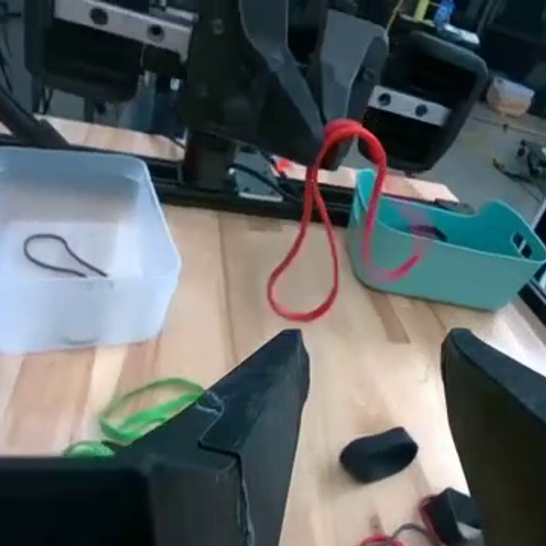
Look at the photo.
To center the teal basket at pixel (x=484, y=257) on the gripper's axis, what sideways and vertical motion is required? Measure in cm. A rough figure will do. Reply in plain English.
Aligning the claw with the teal basket at pixel (x=484, y=257) in the gripper frame takes 13 centimeters to the right and 10 centimeters down.
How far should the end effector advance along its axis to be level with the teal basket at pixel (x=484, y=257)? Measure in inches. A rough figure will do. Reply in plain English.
Along the gripper's pointing direction, the teal basket at pixel (x=484, y=257) lies ahead of the fingertips by 14 inches.
